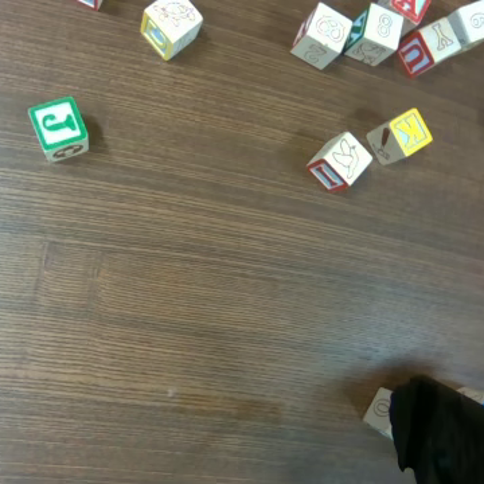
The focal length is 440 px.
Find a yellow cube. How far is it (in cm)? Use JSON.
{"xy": [408, 132], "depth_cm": 33.3}
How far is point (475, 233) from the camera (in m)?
0.38
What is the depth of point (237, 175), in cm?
33.3
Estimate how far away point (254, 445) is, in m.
0.32
